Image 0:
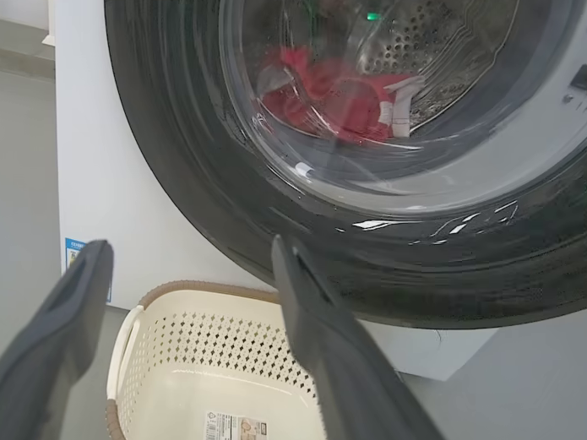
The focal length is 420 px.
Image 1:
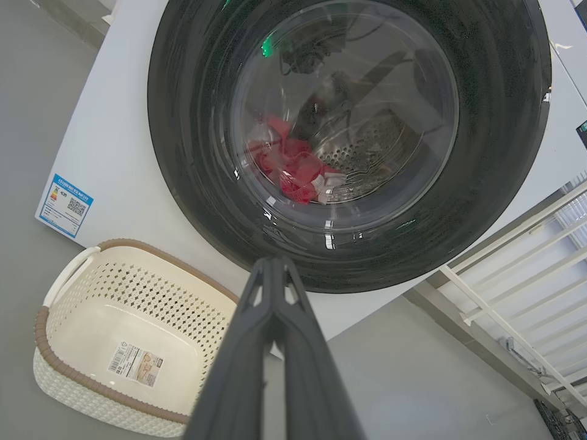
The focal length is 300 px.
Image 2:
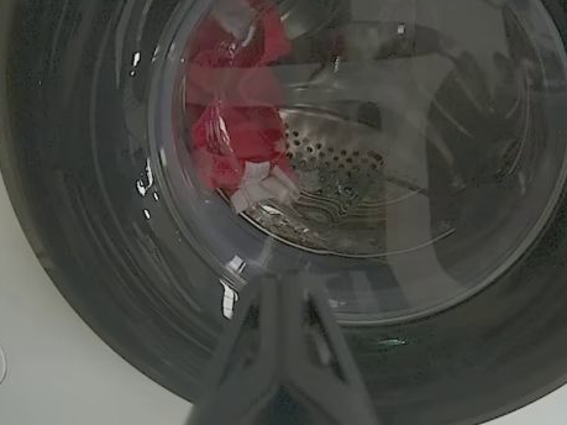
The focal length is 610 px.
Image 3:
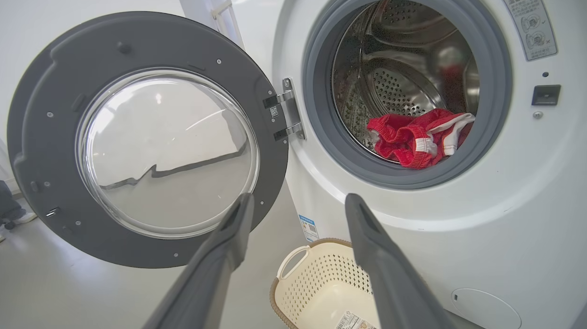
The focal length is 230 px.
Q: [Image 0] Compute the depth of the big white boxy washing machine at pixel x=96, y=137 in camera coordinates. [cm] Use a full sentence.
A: Relative to the camera, the big white boxy washing machine at pixel x=96, y=137 sits at a depth of 38.7 centimetres.
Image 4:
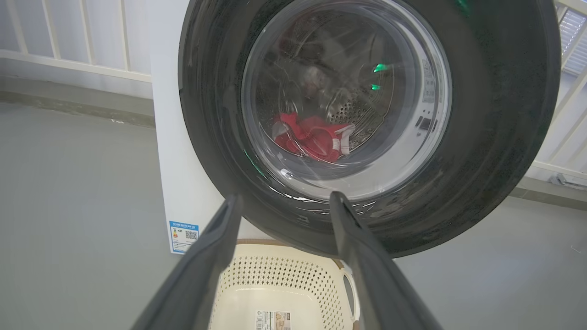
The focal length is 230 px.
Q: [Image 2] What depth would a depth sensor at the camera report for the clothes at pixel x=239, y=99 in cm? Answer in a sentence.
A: The camera's distance to the clothes at pixel x=239, y=99 comes out to 47.9 centimetres.
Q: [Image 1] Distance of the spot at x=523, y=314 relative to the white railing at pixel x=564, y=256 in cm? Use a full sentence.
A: A straight line from the white railing at pixel x=564, y=256 to the spot at x=523, y=314 would be 32.9 centimetres long.
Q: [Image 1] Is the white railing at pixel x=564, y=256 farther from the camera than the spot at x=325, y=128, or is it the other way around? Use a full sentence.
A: Depth comparison of the white railing at pixel x=564, y=256 and the spot at x=325, y=128: the farther is the white railing at pixel x=564, y=256.
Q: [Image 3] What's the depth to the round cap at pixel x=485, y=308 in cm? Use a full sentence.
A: Looking through the camera, the round cap at pixel x=485, y=308 is about 37.8 centimetres away.
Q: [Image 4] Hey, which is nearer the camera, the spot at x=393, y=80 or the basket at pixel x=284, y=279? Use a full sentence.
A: Comparing the spot at x=393, y=80 with the basket at pixel x=284, y=279, the nearer to the camera is the spot at x=393, y=80.
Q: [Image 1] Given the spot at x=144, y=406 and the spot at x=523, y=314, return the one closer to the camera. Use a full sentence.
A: Comparing the spot at x=144, y=406 with the spot at x=523, y=314, the nearer to the camera is the spot at x=144, y=406.
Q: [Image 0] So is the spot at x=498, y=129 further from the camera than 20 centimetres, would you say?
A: yes
